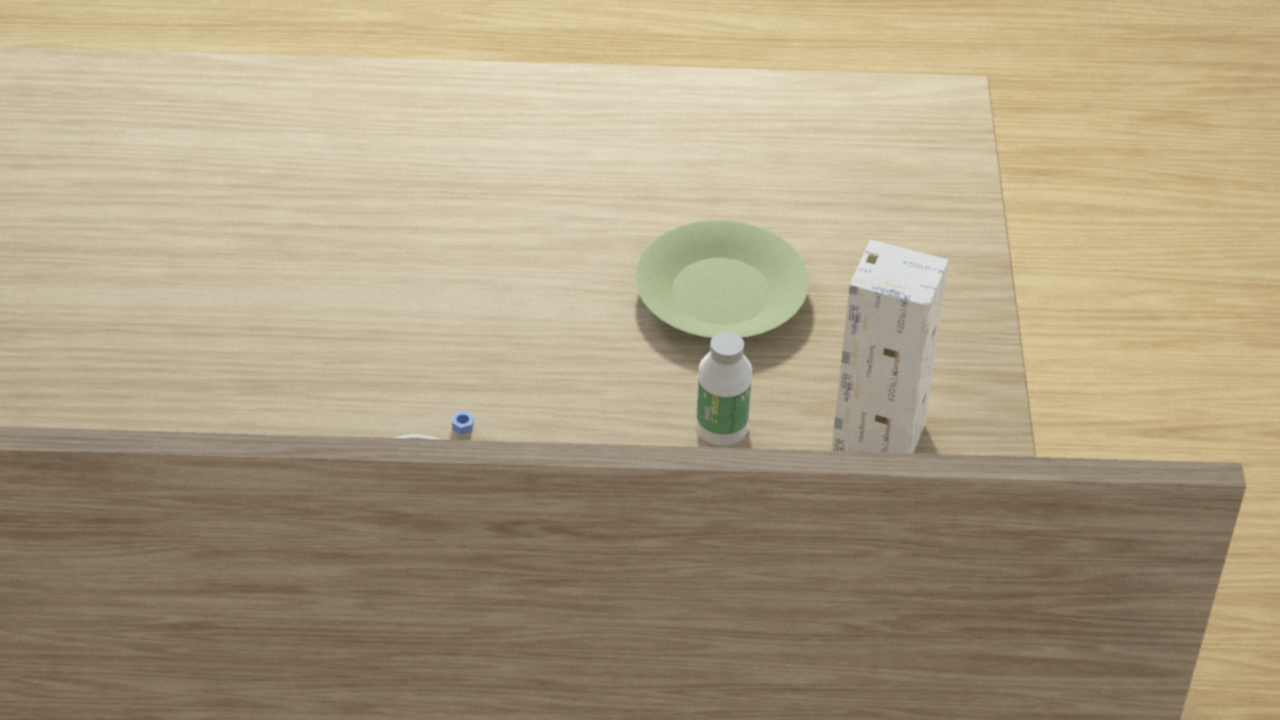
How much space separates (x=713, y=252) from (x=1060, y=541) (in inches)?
37.50

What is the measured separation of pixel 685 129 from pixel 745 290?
0.847 ft

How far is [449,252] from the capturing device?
2.54m

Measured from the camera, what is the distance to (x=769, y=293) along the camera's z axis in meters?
2.50

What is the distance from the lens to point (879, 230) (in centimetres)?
257.8

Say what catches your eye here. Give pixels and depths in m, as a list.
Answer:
- bottle (724,391): 2.309 m
- plate (722,278): 2.516 m

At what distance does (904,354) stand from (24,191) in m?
0.94

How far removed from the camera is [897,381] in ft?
7.44

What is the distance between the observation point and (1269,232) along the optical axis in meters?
3.53

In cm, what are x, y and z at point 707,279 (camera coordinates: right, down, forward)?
(6.7, -8.0, 251.5)

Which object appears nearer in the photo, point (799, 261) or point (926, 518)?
point (926, 518)

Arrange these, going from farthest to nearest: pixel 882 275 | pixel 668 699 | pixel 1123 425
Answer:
pixel 1123 425 > pixel 882 275 > pixel 668 699

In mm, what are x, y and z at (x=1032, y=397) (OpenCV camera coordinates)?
(509, 49, 3291)

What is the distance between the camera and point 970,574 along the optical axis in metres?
1.66

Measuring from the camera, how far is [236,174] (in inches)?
103.04

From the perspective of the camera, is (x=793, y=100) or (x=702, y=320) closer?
(x=702, y=320)

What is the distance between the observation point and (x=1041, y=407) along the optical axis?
3.28 metres

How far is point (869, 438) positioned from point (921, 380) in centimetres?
8.8
